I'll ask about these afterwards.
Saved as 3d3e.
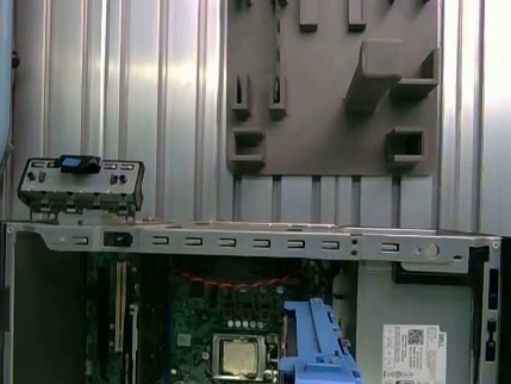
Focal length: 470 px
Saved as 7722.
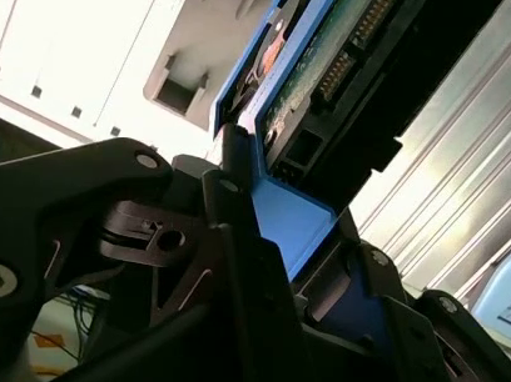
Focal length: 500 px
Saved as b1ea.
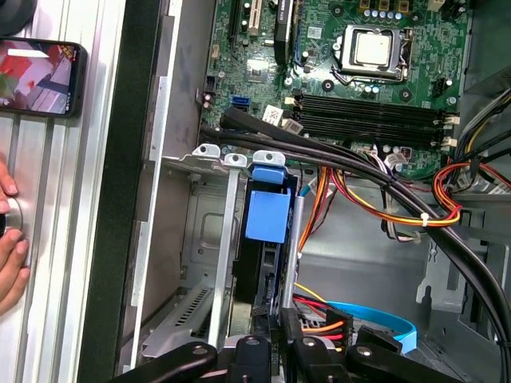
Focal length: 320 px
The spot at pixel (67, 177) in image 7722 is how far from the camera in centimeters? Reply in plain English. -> Somewhere near 9.5 centimeters.
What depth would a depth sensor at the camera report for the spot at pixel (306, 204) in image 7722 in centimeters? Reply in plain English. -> 13.4 centimeters or so.
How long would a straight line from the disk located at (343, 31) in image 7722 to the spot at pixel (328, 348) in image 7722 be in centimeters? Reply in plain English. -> approx 7.9 centimeters
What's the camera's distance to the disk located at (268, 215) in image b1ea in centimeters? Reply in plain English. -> That's 16.9 centimeters.
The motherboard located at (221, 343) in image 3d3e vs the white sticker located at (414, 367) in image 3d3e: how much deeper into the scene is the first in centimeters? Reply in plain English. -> 15.0 centimeters behind.
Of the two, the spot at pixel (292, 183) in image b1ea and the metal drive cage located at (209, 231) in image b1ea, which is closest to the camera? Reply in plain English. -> The spot at pixel (292, 183) in image b1ea.
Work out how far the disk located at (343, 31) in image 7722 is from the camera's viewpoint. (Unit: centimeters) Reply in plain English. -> Looks like 12.8 centimeters.
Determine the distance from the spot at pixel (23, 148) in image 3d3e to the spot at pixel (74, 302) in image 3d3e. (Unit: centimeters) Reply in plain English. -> Somewhere around 17.5 centimeters.
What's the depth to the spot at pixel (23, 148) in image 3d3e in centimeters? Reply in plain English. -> Roughly 50.4 centimeters.
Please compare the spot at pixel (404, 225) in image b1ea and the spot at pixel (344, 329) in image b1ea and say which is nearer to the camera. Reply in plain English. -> The spot at pixel (344, 329) in image b1ea is closest.
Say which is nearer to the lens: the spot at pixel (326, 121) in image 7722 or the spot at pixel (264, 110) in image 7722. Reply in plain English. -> Pretty sure it's the spot at pixel (326, 121) in image 7722.
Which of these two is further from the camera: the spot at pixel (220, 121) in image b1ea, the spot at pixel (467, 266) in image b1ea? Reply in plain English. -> The farther one is the spot at pixel (220, 121) in image b1ea.
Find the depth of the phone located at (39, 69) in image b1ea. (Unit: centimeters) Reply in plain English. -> 33.1 centimeters from the camera.
